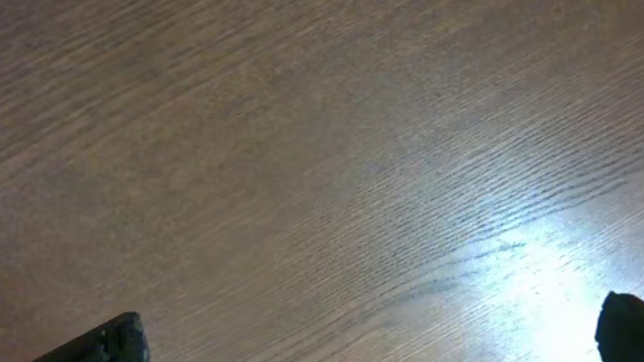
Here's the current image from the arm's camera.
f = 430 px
How far does the spot at 585,194 lie from the point of view of this shot in metres?
0.250m
What depth does the camera see the spot at 238,322 at in metres?
0.240m
Can you tell how far the spot at 521,135 is from the camera in metres?
0.236m
What depth would a depth sensor at the camera report for the spot at 333,267 in metres?
0.240m
depth of the spot at 203,181
Report lengths in metres.
0.220m
